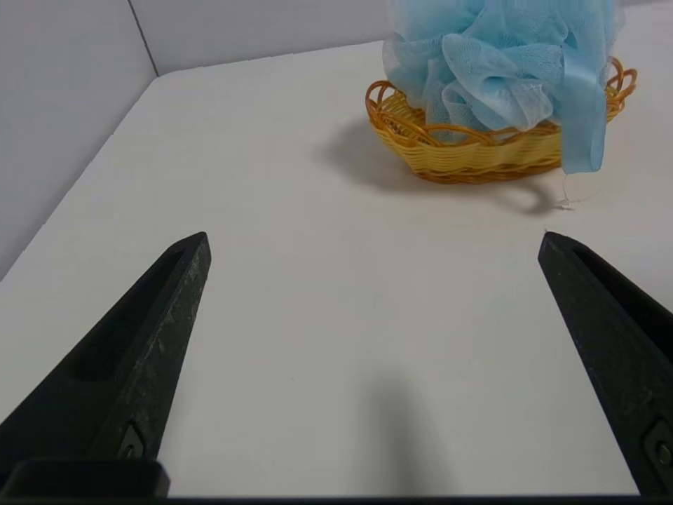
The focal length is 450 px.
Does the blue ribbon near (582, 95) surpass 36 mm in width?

Nope.

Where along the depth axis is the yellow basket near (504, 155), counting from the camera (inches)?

~11.4 in.

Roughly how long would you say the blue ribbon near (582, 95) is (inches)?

~2.5 in.

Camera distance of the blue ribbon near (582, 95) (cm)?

~24.4 cm.

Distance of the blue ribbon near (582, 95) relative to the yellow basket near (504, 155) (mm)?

~57 mm.

